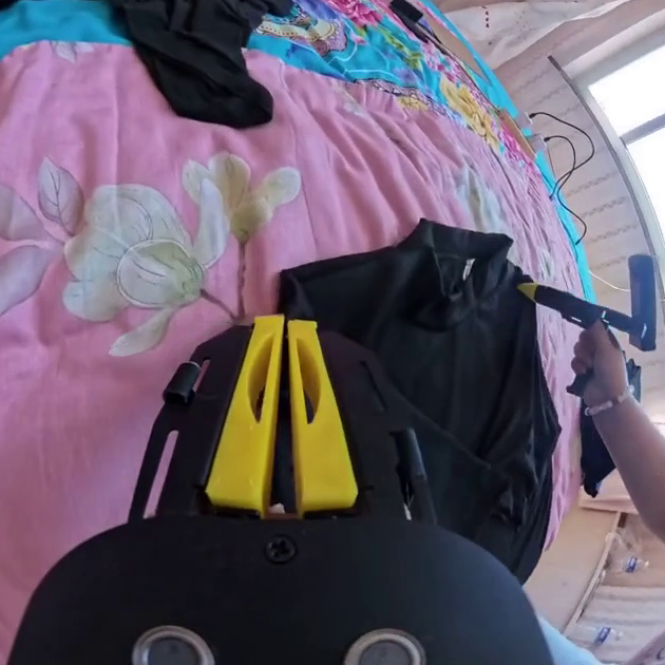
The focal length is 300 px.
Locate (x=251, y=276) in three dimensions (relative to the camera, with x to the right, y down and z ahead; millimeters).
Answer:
(-49, -34, 174)

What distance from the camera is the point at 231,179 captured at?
17.0 cm

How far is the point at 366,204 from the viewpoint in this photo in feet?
0.751

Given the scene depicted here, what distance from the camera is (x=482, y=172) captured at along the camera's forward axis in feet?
1.313

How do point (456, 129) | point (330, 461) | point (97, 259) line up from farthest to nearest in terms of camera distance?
1. point (456, 129)
2. point (97, 259)
3. point (330, 461)

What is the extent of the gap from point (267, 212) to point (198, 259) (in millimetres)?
55

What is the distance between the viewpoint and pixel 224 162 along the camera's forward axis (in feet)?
0.553

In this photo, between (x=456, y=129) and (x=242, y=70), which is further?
(x=456, y=129)

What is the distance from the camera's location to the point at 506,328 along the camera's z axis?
34.4 cm

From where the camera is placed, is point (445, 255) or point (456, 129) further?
point (456, 129)

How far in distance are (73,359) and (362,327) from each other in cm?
17.6

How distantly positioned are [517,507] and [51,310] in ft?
1.659

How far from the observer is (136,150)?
137 mm

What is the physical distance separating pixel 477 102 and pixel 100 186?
2.696ft

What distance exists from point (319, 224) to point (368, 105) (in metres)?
0.221

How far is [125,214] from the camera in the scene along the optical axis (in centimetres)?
13.1

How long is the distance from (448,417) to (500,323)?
153mm

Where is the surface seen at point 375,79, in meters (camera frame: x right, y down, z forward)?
(0.074, -0.360, 0.335)

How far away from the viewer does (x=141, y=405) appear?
0.131 meters

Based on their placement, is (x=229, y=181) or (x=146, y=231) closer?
(x=146, y=231)

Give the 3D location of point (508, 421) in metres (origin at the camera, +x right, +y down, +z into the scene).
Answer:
(0.215, 0.108, 0.323)

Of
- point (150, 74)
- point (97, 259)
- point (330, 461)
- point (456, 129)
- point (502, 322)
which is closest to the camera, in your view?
point (330, 461)

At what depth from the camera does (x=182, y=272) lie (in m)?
0.151
